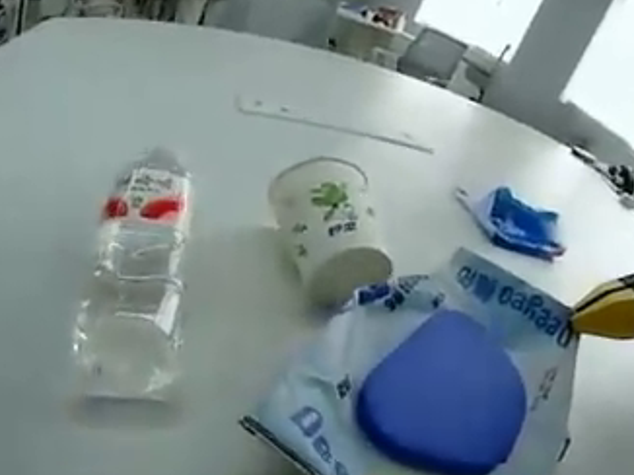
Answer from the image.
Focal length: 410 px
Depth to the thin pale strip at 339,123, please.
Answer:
0.554 m.
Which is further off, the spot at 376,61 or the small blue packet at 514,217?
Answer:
The spot at 376,61.
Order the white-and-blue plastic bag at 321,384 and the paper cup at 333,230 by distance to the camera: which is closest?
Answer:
The white-and-blue plastic bag.
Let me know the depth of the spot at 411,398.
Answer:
0.155 m.
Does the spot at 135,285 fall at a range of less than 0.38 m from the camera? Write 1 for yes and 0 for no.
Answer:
1
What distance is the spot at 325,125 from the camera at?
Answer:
0.528 m.
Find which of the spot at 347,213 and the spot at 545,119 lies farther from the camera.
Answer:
The spot at 545,119.
